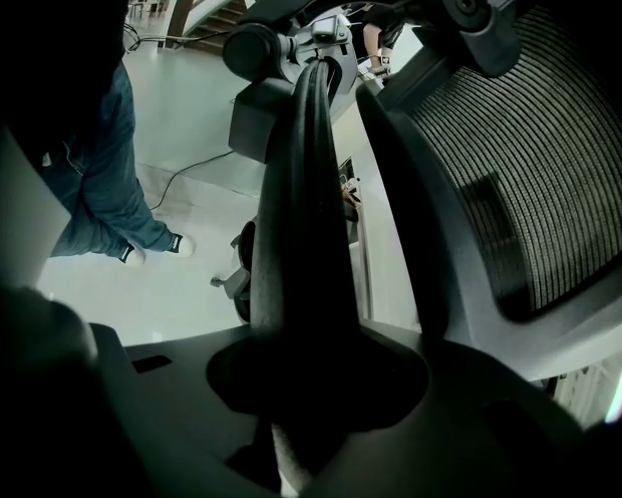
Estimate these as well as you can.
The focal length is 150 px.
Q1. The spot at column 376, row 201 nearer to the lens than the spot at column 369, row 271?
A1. No.

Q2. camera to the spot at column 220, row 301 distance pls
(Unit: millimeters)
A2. That's 879 mm.

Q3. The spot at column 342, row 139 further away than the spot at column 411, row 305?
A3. Yes.

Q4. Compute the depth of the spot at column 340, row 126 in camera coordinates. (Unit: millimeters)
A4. Approximately 969 mm.

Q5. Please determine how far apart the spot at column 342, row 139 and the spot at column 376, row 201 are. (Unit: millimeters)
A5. 655 mm or so.

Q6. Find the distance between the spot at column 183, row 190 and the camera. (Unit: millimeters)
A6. Approximately 847 mm.

